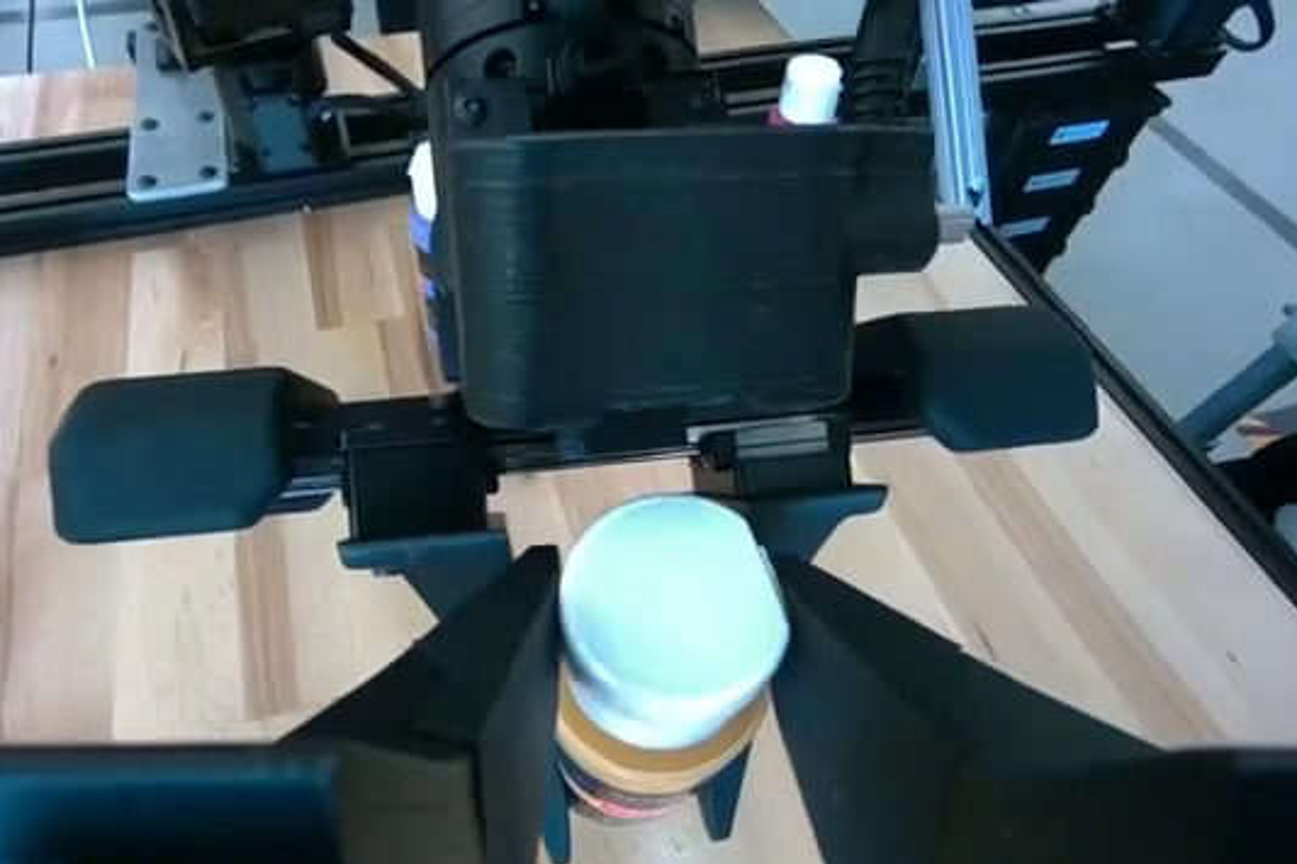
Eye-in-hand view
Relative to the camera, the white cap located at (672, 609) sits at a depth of 91 millimetres.
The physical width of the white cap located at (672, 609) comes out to 26 millimetres.
